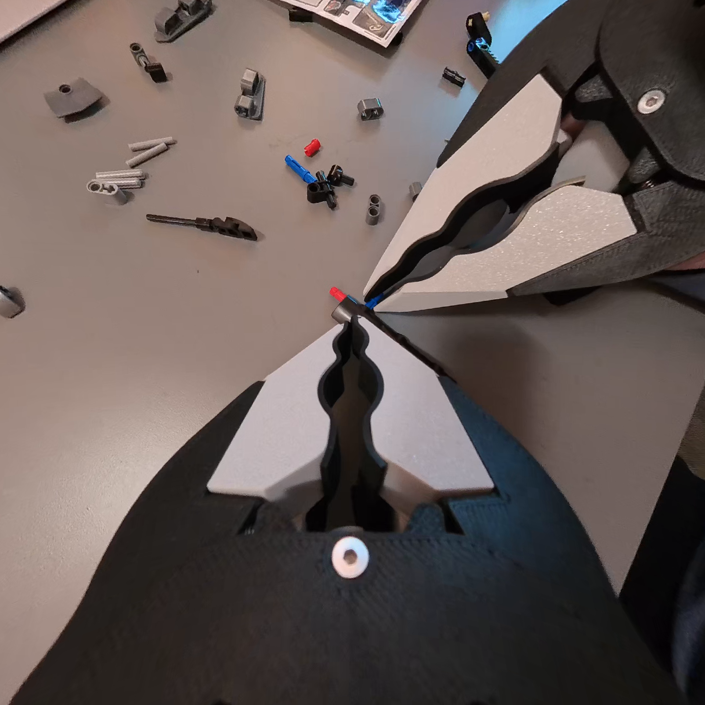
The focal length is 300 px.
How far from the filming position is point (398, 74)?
0.671 ft

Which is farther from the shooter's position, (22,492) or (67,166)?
(67,166)

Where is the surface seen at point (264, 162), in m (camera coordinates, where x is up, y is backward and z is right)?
(0.114, -0.178, -0.053)

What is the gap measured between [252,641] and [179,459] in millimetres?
42

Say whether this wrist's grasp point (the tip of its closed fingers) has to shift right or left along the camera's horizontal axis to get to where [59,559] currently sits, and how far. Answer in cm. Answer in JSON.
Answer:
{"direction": "left", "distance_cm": 12.2}

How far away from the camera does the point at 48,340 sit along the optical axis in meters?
0.142

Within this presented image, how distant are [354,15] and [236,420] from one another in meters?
0.279

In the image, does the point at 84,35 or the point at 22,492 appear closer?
the point at 22,492

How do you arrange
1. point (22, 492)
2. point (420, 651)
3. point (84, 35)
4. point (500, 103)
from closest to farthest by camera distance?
1. point (420, 651)
2. point (500, 103)
3. point (22, 492)
4. point (84, 35)

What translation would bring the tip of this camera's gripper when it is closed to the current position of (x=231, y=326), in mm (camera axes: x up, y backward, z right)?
(-2, -1, -63)

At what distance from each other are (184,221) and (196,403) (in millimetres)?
98

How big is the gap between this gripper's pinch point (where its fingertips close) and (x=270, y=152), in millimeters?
121

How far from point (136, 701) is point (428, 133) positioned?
0.257m

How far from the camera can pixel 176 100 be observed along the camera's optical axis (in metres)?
0.182

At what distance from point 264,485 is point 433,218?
0.117m

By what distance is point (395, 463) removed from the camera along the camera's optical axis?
68mm

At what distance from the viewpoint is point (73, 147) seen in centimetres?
16.8

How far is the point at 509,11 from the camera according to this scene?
0.756ft

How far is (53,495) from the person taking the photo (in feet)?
0.419

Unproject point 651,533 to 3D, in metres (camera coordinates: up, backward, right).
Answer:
(-0.160, -0.262, 0.264)

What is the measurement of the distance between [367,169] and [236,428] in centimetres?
17.6

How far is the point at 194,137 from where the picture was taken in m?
0.177

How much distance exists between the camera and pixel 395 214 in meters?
0.178

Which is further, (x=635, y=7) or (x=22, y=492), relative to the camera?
(x=22, y=492)

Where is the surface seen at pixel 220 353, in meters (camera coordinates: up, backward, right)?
(0.000, -0.149, -0.067)

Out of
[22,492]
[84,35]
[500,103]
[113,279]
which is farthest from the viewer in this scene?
[84,35]

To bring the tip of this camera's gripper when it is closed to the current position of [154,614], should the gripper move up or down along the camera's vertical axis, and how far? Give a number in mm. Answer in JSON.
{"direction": "down", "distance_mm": 54}
